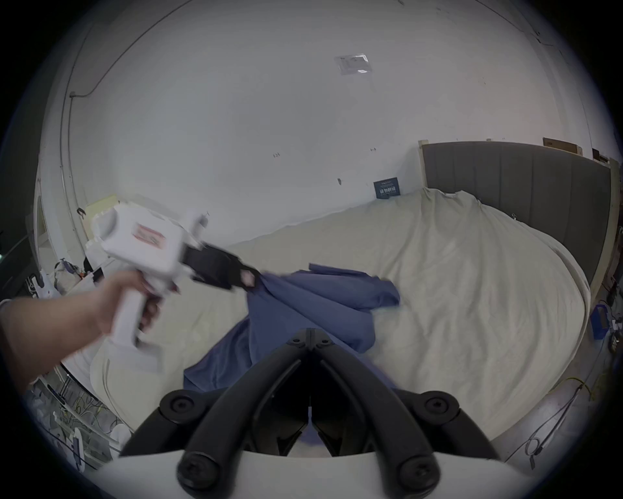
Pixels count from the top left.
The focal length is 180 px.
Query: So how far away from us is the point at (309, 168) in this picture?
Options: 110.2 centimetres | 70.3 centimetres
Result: 110.2 centimetres
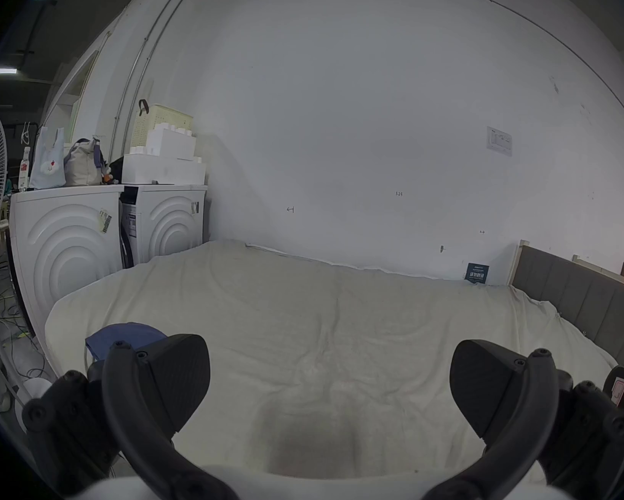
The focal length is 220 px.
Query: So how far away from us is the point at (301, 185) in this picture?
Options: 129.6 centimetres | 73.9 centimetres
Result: 129.6 centimetres
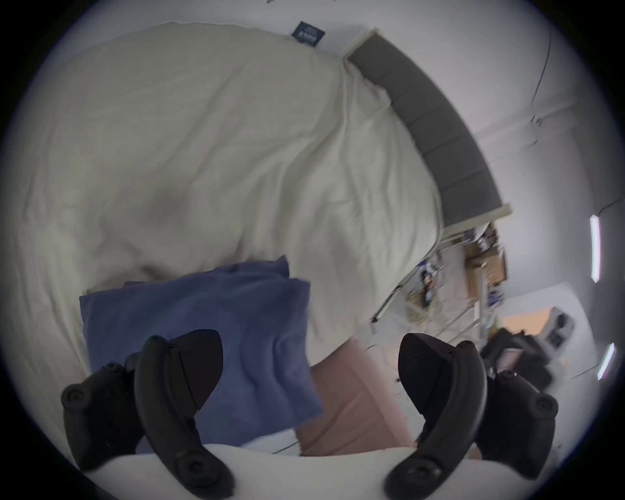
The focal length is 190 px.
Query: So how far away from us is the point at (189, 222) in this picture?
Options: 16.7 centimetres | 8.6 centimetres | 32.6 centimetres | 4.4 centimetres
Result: 16.7 centimetres
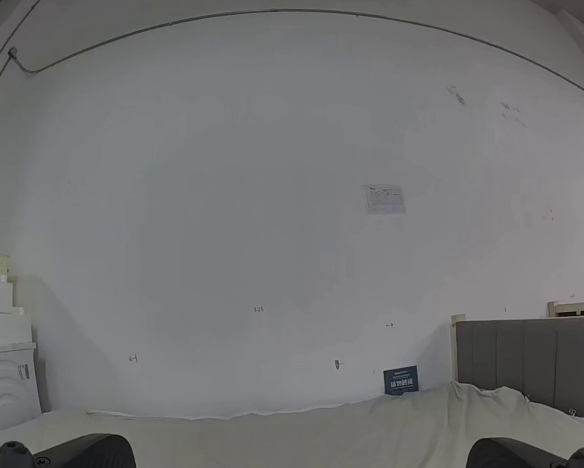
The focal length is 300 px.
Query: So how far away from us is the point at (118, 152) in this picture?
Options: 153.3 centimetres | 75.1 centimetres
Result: 153.3 centimetres
